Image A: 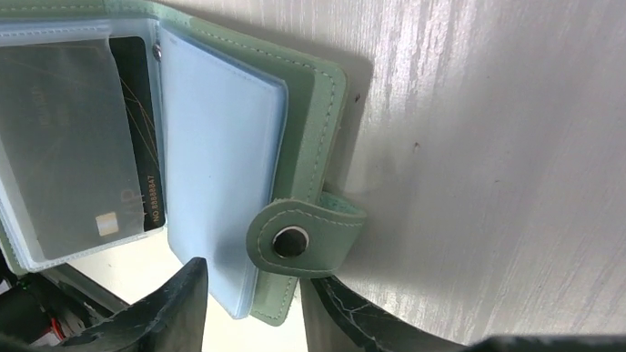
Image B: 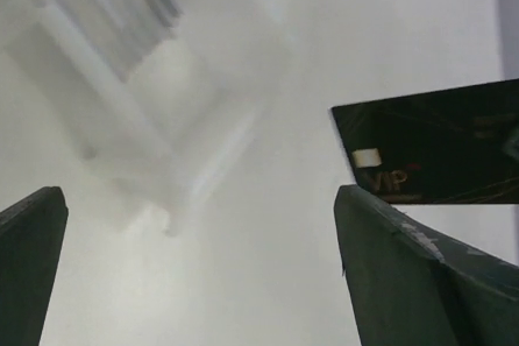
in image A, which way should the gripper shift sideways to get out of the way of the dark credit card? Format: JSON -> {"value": "right"}
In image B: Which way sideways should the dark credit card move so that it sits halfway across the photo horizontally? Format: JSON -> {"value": "left"}
